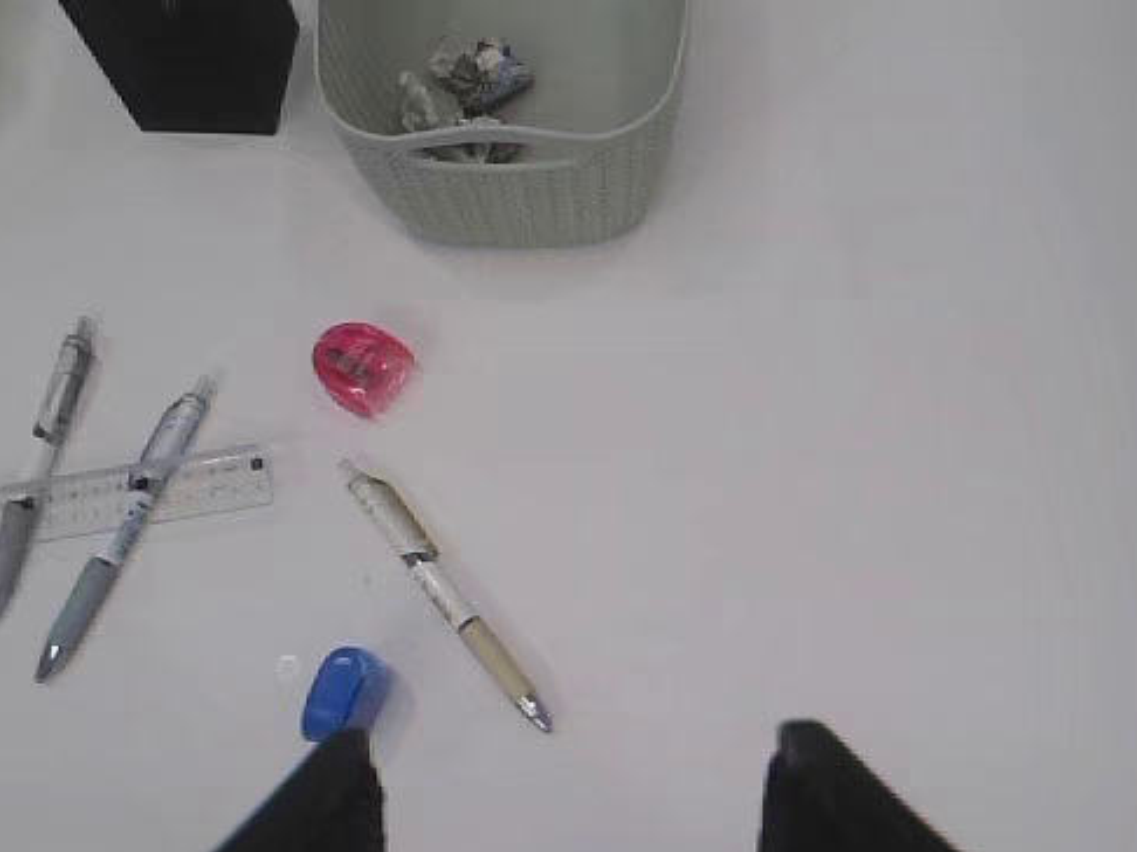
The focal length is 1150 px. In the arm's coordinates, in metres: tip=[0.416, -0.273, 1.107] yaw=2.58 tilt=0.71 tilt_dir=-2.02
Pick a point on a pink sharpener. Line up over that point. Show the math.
Pink sharpener: pixel (363, 363)
Spot straight below the gripper: (636, 816)
Gap right in the image ≈ -0.114 m
Gap up in the image ≈ 0.195 m
Image right, in the arm's axes = (cos(yaw), sin(yaw)) = (cos(2.58), sin(2.58)) = (-0.846, 0.533)
Image up, in the arm's axes = (-sin(yaw), cos(yaw)) = (-0.533, -0.846)
Move = gap right × image right + gap up × image up = -0.114 × (-0.846, 0.533) + 0.195 × (-0.533, -0.846) = (-0.007, -0.226) m
New position = tip + move = (0.416, -0.273) + (-0.007, -0.226) = (0.409, -0.499) m
Distance to move = √((-0.007)² + (-0.226)²) = 0.226 m
Lined up before the move (within 0.02 m)? 0.226 ≥ 0.02, so no
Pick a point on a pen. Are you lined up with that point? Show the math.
Pen: pixel (373, 492)
Spot straight below the gripper: (636, 816)
Gap right in the image ≈ -0.109 m
Gap up in the image ≈ 0.136 m
Image right, in the arm's axes = (cos(yaw), sin(yaw)) = (cos(2.58), sin(2.58)) = (-0.846, 0.533)
Image up, in the arm's axes = (-sin(yaw), cos(yaw)) = (-0.533, -0.846)
Move = gap right × image right + gap up × image up = -0.109 × (-0.846, 0.533) + 0.136 × (-0.533, -0.846) = (0.020, -0.173) m
New position = tip + move = (0.416, -0.273) + (0.020, -0.173) = (0.436, -0.446) m
Distance to move = √(0.020² + (-0.173)²) = 0.174 m
Lined up (within 0.02 m)? 0.174 ≥ 0.02, so no
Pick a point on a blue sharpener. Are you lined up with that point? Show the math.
Blue sharpener: pixel (352, 684)
Spot straight below the gripper: (636, 816)
Gap right in the image ≈ -0.106 m
Gap up in the image ≈ 0.049 m
Image right, in the arm's axes = (cos(yaw), sin(yaw)) = (cos(2.58), sin(2.58)) = (-0.846, 0.533)
Image up, in the arm's axes = (-sin(yaw), cos(yaw)) = (-0.533, -0.846)
Move = gap right × image right + gap up × image up = -0.106 × (-0.846, 0.533) + 0.049 × (-0.533, -0.846) = (0.064, -0.098) m
New position = tip + move = (0.416, -0.273) + (0.064, -0.098) = (0.480, -0.371) m
Distance to move = √(0.064² + (-0.098)²) = 0.117 m
Lined up (within 0.02 m)? 0.117 ≥ 0.02, so no
